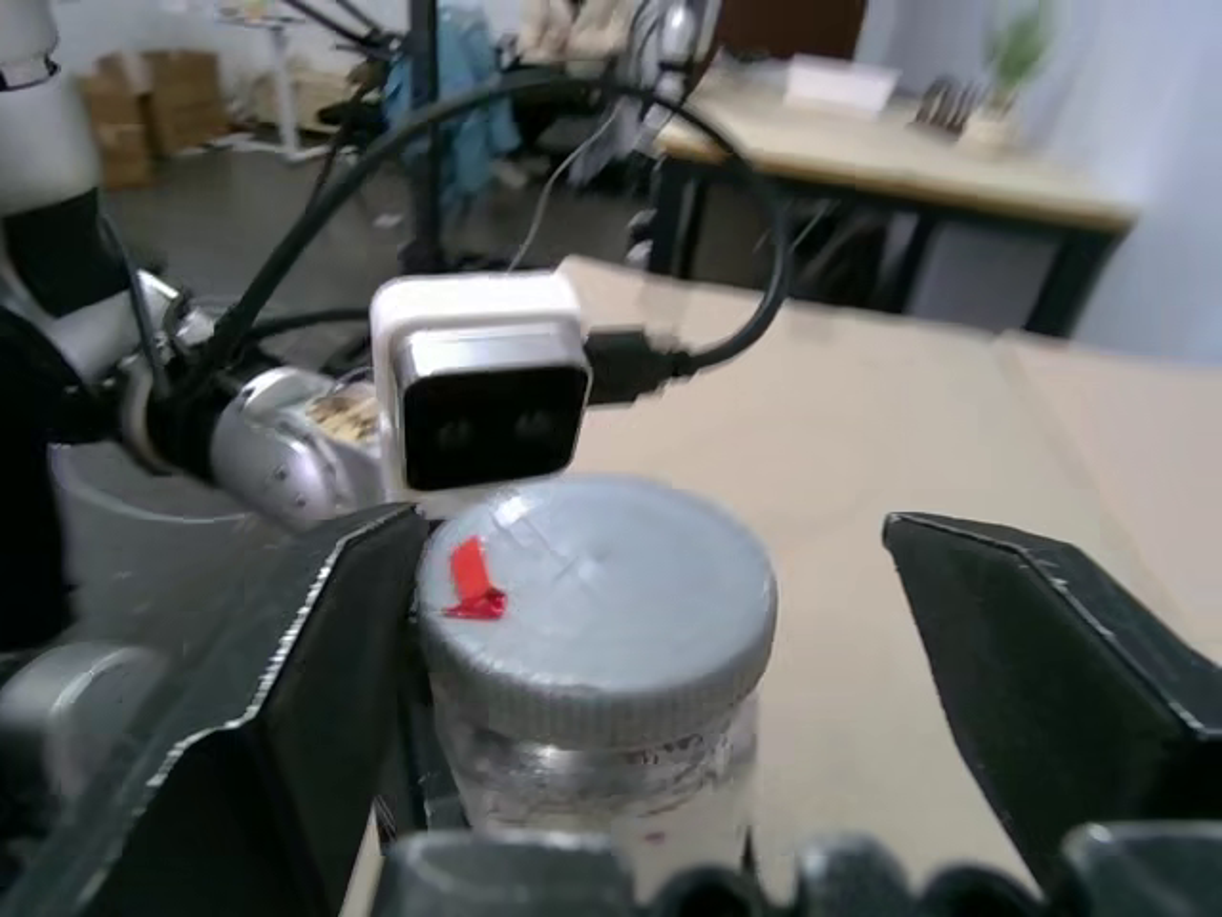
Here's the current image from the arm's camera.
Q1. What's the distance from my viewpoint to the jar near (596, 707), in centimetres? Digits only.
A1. 8.0

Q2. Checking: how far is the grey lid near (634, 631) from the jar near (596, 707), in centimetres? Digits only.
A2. 1.0

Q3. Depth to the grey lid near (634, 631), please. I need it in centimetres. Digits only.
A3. 8.7

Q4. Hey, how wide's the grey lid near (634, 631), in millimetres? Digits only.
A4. 43

